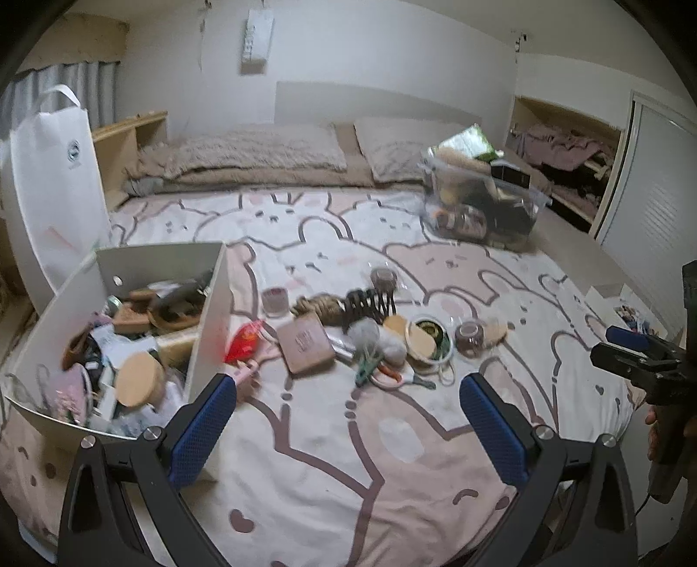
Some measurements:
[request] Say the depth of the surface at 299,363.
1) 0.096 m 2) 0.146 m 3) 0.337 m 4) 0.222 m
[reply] 3) 0.337 m
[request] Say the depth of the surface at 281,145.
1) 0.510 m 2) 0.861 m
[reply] 2) 0.861 m
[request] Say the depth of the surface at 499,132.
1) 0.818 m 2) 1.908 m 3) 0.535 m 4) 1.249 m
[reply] 4) 1.249 m
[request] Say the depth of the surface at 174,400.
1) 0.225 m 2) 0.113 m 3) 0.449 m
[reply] 1) 0.225 m
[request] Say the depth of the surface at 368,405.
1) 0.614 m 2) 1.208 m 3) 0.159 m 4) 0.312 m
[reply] 4) 0.312 m
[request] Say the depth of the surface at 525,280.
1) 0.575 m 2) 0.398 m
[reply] 1) 0.575 m
